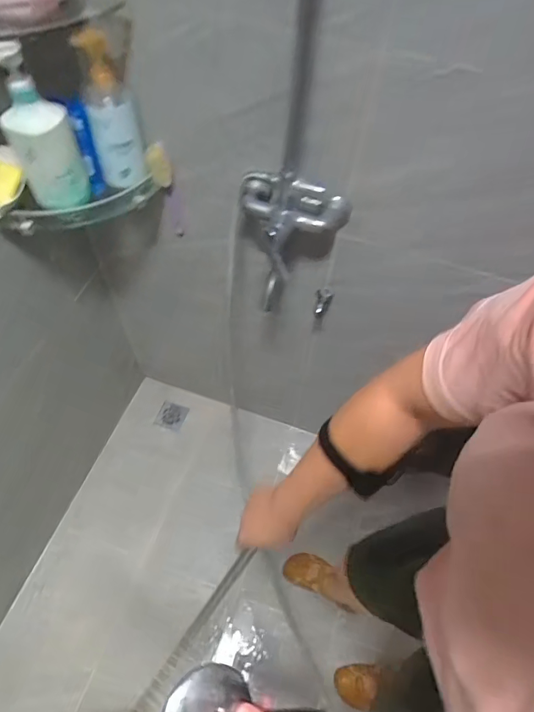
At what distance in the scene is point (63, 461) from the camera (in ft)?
4.791

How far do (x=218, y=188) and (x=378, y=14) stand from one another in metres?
0.446

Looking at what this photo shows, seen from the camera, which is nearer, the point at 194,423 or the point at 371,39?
the point at 371,39

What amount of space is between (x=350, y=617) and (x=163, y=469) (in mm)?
781

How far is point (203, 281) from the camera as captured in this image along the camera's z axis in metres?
1.130

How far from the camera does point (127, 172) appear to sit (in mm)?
780

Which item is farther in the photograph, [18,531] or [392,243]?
[18,531]

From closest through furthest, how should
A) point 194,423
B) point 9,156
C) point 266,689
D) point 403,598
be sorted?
1. point 403,598
2. point 9,156
3. point 266,689
4. point 194,423

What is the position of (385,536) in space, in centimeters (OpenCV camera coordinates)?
(19.9, 30.4, 71.0)

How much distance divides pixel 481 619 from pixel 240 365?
1.172 metres

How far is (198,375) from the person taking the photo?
1.509 m

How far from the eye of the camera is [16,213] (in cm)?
73.8

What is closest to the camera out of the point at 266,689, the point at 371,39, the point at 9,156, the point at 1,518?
the point at 371,39

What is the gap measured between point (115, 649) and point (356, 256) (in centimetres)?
126.8

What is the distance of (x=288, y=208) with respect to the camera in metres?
0.773

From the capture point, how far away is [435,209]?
2.447ft

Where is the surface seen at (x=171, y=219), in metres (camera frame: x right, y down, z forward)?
(-0.214, -0.304, 0.978)

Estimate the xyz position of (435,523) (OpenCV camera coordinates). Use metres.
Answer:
(0.259, 0.259, 0.656)

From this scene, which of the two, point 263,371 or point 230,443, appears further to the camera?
point 230,443

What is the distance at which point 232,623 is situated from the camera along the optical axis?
1256mm

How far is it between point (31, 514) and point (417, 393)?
1.396m

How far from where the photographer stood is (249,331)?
124.8 cm

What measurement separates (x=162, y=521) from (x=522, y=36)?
1.447 meters
